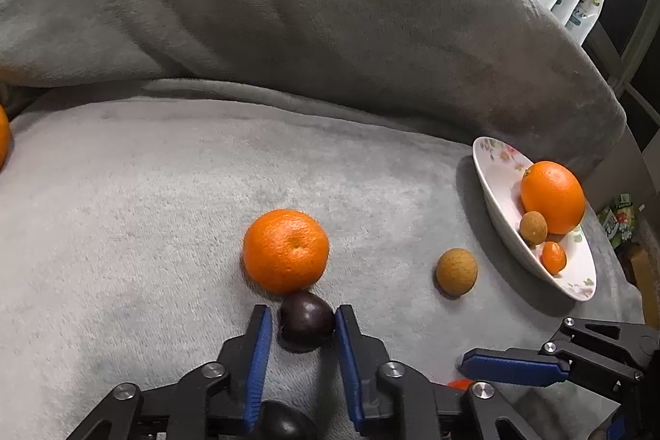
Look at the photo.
> Reading the objects left to right like words in a sentence, does the brown fruit at (455, 270) come after or before the bigger mandarin at (286, 246)?
After.
> If you packed items into a bag while scanning the picture left to right, would the brown fruit at (455, 270) go in after the bigger mandarin at (286, 246)?
Yes.
